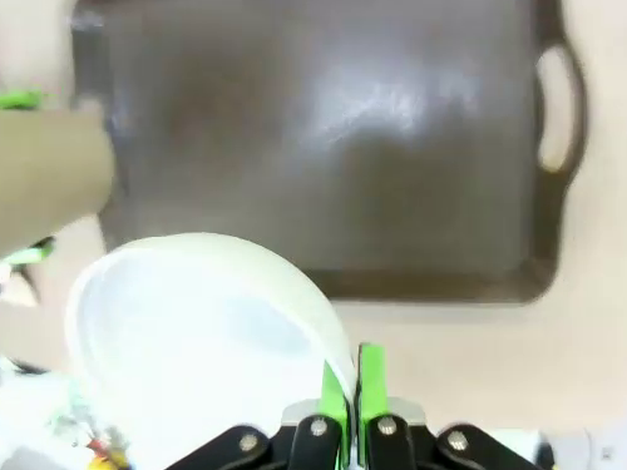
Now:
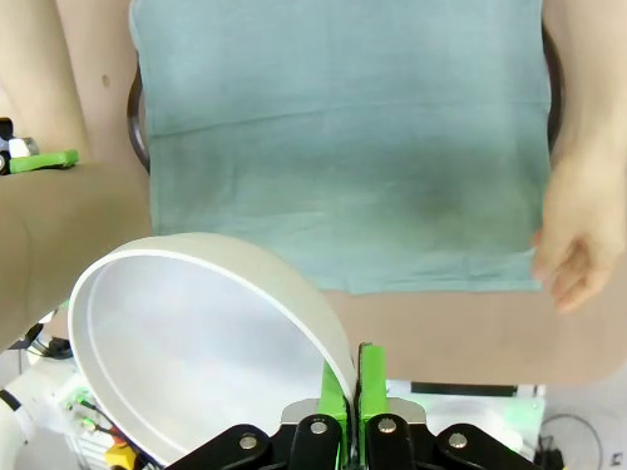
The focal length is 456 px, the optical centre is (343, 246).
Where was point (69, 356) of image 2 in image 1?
[46, 372]
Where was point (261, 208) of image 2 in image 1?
hidden
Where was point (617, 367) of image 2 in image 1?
[619, 414]
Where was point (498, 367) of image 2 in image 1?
[491, 416]
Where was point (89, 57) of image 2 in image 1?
[33, 69]
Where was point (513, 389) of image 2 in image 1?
hidden
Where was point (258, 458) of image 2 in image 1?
on the gripper
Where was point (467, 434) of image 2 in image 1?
on the gripper
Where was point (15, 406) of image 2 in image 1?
out of view
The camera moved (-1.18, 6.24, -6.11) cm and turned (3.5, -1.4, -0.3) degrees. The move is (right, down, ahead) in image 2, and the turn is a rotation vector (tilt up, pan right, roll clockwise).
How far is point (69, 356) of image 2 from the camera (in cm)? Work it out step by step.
In image 1: (46, 372)
Lens distortion: too large to triangulate
Depth ≈ 78.9 cm
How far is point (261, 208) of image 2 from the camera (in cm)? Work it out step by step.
In image 1: hidden, so can't triangulate
Depth ≈ 45.9 cm
